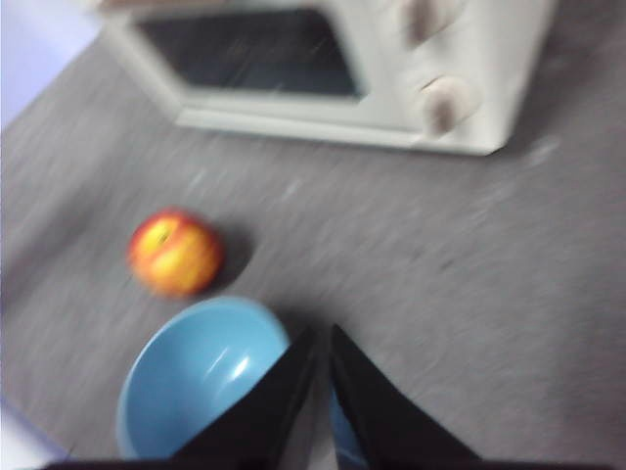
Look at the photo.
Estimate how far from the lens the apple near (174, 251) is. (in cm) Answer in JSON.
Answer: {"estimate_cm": 34.7}
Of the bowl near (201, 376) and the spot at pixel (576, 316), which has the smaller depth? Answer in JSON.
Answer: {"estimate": "spot at pixel (576, 316)"}
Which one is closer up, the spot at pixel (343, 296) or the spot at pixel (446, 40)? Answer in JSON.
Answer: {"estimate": "spot at pixel (446, 40)"}
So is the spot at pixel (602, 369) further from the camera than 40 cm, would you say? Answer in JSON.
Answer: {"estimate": false}
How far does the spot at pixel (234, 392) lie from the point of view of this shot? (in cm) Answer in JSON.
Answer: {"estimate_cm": 32.5}
